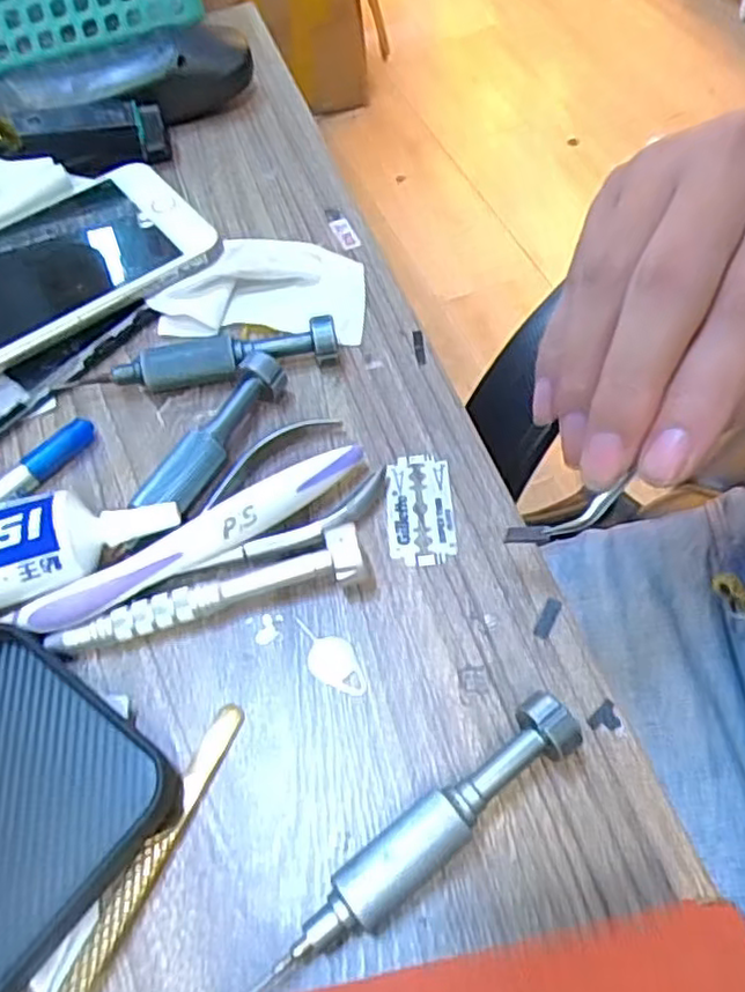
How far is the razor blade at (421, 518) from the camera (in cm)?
25.9
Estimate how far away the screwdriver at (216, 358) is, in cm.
29.0
